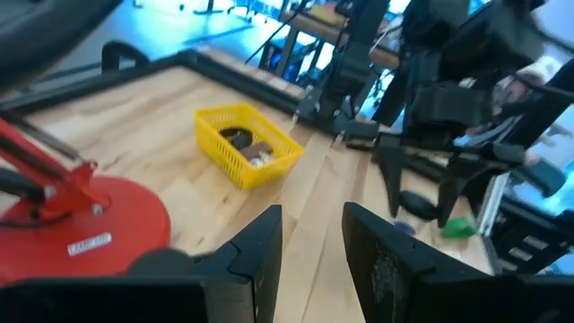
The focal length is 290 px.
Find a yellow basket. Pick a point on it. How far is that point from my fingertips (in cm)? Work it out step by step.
Where the fingertips would meet: pixel (315, 215), depth ≈ 11.0 cm
Yellow basket: pixel (220, 117), depth ≈ 48.9 cm
Forward = object depth − fingertip depth = 48.9 − 11.0 = 37.9 cm
Right of the fingertips ≈ -12.6 cm
Down from the fingertips ≈ -9.7 cm
Distance = √(forward² + right² + down²) = √(37.9² + (-12.6)² + (-9.7)²) = 41.1 cm
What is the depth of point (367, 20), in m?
0.54
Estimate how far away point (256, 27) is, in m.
4.18
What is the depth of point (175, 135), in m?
0.48
